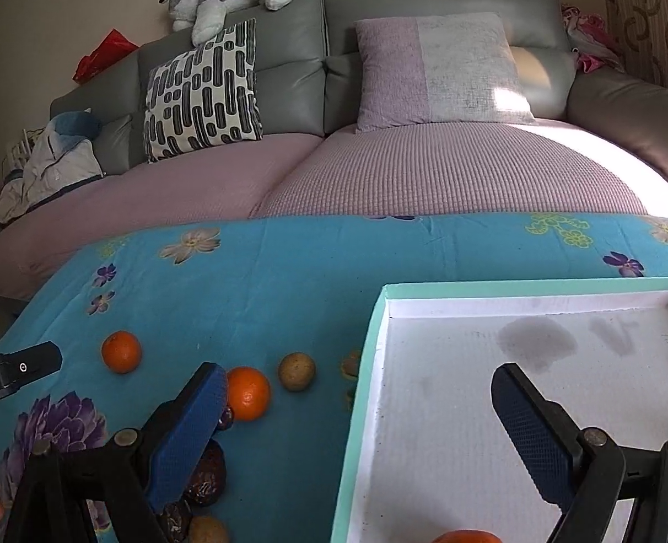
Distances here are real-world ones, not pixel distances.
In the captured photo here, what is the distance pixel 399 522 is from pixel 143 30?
5.940ft

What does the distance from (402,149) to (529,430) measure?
53.7 centimetres

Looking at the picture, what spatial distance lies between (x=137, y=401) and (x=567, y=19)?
1.42m

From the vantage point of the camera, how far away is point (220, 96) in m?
0.79

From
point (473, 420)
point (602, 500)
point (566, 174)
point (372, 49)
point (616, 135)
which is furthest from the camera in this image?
point (372, 49)

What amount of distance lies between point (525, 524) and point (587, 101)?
3.104ft

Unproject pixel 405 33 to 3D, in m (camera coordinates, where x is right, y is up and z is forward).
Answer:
(0.166, 0.586, 0.667)

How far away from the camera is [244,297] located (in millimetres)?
308

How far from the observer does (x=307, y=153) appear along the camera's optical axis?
2.668 ft

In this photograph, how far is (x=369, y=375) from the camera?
0.606 feet

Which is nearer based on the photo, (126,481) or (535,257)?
(126,481)

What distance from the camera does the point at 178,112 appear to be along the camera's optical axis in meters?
0.80

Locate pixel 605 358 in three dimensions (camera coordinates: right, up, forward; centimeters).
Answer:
(19.0, -6.2, 17.5)

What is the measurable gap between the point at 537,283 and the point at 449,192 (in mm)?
235

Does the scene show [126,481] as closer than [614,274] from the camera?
Yes

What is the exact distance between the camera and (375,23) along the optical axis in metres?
0.71

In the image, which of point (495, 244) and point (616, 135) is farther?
point (616, 135)

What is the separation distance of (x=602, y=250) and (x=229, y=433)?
370mm

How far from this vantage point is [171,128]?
2.657ft

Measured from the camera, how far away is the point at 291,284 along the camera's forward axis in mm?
312

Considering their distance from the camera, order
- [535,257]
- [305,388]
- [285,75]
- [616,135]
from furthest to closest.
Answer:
[285,75]
[616,135]
[535,257]
[305,388]

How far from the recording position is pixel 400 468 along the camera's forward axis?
16.0cm

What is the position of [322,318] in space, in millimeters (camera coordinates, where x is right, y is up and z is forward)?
(-10, -38, 271)
